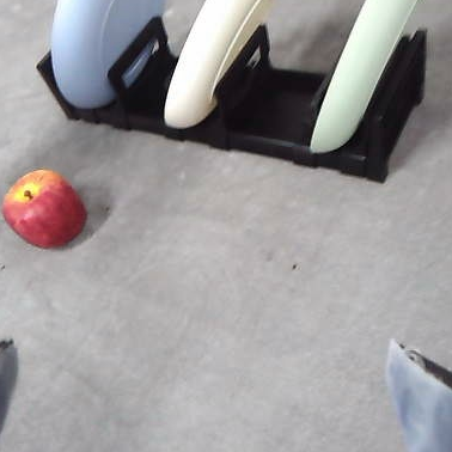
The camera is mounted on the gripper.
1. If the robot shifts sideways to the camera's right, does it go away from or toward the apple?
away from
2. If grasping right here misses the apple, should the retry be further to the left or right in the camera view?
left
